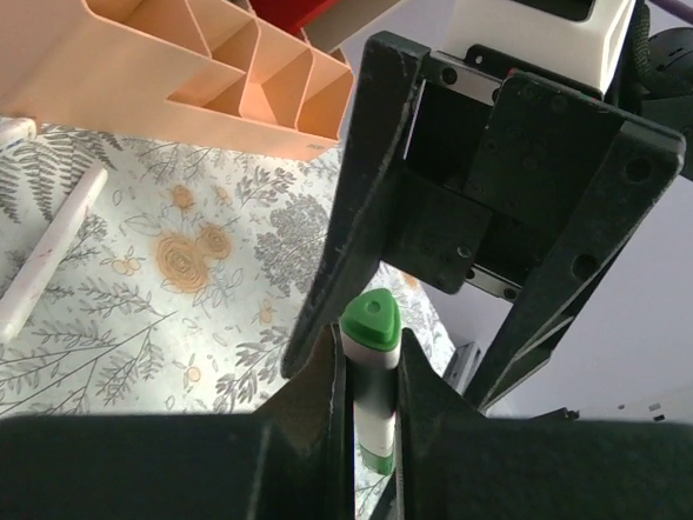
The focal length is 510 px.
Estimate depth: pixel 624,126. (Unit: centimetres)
14.7 centimetres or so.
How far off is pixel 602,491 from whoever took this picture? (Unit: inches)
Around 1.2 inches.
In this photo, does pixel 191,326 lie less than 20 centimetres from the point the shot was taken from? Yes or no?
No.
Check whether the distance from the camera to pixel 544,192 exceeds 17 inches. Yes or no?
No.
